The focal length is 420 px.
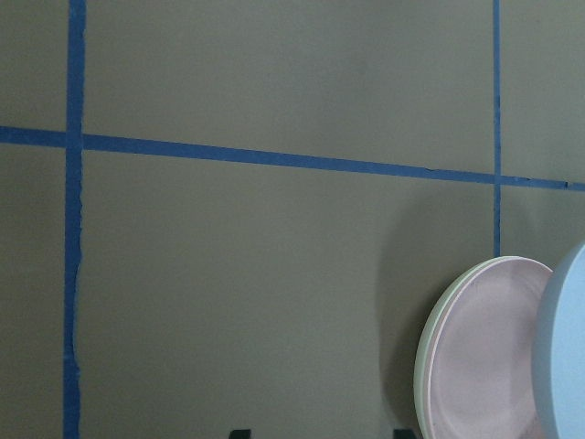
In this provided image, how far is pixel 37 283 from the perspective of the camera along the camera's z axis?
10.27 inches

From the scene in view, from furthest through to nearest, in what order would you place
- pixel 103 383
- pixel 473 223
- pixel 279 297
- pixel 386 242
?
pixel 473 223
pixel 386 242
pixel 279 297
pixel 103 383

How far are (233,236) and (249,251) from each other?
0.016m

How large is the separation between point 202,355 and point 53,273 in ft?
0.370

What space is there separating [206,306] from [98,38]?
19.3 cm

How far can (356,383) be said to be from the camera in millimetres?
359

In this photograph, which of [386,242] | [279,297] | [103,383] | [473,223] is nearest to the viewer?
[103,383]

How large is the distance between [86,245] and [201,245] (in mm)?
74

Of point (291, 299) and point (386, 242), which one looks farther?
point (386, 242)

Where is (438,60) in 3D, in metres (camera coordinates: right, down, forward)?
(0.136, -0.150, 0.395)

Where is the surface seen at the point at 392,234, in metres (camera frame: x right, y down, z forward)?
(0.088, 0.012, 0.373)

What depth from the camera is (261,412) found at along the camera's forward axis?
323mm

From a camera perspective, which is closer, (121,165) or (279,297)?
(121,165)

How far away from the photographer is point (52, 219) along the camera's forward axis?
26.4 cm

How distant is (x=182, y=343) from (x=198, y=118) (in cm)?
16.0

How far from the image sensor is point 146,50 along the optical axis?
0.288 m

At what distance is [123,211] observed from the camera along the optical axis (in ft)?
0.925

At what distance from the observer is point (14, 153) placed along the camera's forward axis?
255 mm

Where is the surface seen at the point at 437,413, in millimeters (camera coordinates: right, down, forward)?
(125, 167, 367)

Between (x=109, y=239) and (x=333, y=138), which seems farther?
(x=333, y=138)

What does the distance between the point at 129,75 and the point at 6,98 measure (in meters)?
0.073

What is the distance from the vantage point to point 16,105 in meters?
0.255

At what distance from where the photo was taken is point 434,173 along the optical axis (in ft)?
1.289
